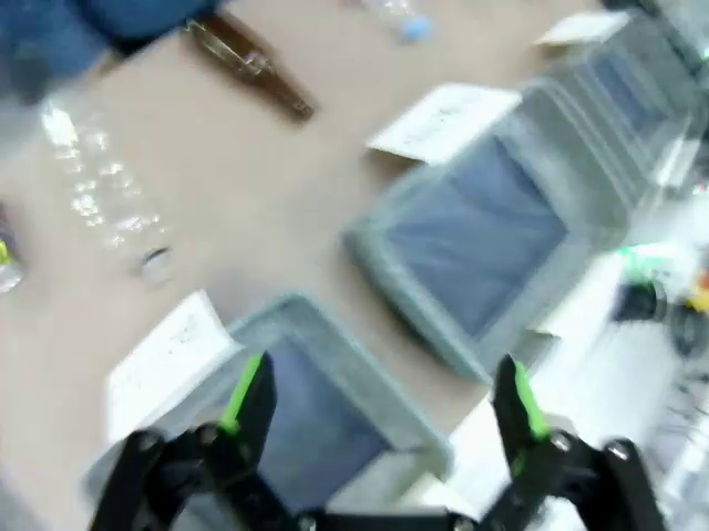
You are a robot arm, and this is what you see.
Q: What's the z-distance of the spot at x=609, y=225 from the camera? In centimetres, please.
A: Depth: 43.5 cm.
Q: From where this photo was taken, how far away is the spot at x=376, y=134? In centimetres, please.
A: Depth: 44.2 cm.
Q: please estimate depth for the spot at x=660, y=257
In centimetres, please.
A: Approximately 61.7 cm.
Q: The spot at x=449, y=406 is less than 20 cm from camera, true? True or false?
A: False.
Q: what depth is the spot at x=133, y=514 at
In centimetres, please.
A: It's about 6.6 cm away.
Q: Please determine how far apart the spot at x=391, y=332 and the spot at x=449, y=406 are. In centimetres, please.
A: ~11.0 cm
